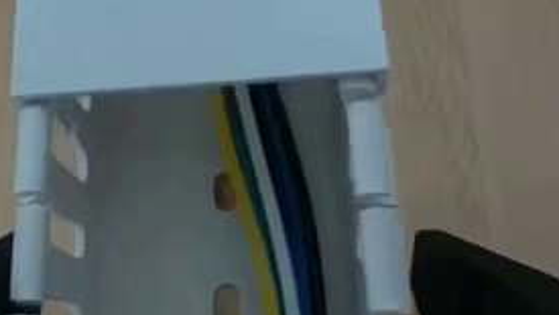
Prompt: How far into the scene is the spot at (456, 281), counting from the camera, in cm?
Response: Depth: 9.9 centimeters.

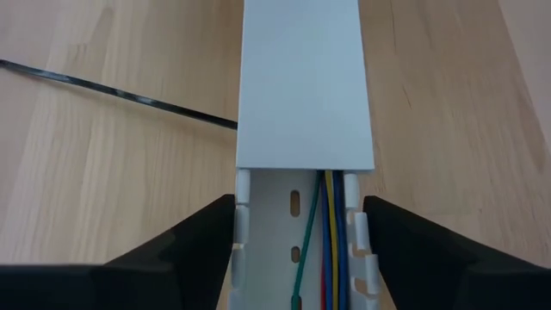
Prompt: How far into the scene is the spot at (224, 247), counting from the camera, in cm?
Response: Depth: 8.8 centimeters.

